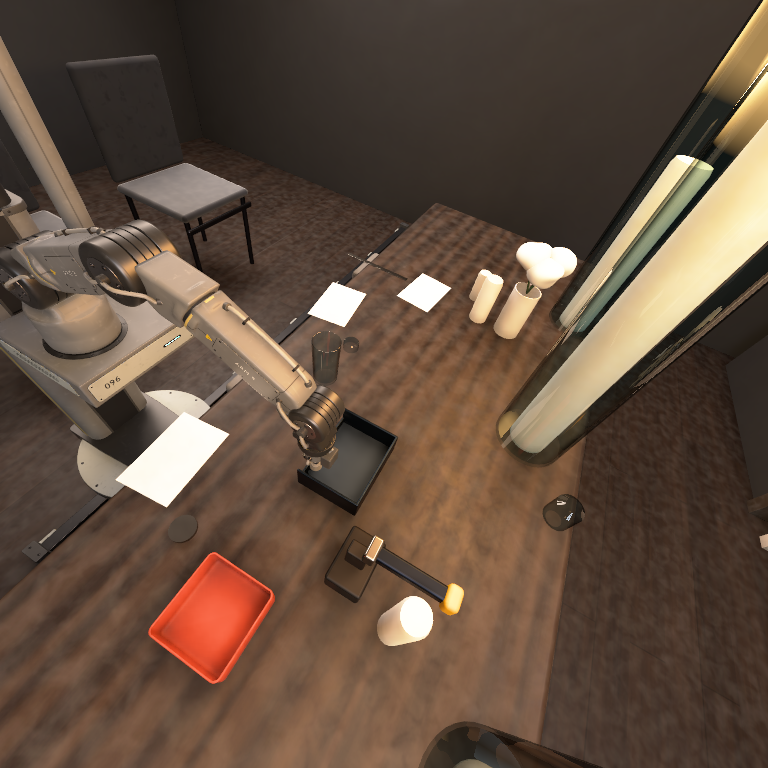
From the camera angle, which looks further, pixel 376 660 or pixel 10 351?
pixel 10 351

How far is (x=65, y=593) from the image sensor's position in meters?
0.567

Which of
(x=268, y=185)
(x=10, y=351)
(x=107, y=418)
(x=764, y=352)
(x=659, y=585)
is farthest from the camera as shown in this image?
(x=268, y=185)

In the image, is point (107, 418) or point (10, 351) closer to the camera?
point (10, 351)

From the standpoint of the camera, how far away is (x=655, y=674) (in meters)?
1.265

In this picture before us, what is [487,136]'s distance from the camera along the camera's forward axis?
2381 millimetres

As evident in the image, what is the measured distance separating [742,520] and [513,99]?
2658mm

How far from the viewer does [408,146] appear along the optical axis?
2649mm

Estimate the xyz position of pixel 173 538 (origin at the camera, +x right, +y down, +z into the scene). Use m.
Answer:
(-0.377, 0.277, 0.632)

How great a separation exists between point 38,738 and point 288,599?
342 mm

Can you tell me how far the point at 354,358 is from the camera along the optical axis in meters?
0.978

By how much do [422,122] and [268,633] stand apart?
3.011 m

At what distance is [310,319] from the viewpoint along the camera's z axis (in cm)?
104.6

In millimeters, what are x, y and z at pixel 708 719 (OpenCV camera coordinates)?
(1113, 1150, 1208)

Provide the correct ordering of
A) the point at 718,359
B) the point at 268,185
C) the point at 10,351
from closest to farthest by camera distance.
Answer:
the point at 10,351
the point at 718,359
the point at 268,185

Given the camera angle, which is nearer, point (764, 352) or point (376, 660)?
point (376, 660)

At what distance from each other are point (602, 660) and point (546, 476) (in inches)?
38.05

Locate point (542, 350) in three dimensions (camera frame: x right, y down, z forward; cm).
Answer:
(50.6, -10.7, 112.6)

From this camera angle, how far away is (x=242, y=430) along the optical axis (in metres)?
0.791

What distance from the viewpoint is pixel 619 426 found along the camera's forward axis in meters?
1.974

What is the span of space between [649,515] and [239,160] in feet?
13.334

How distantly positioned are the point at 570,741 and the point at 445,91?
329.9 centimetres

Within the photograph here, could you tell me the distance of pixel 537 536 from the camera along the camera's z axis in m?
0.748
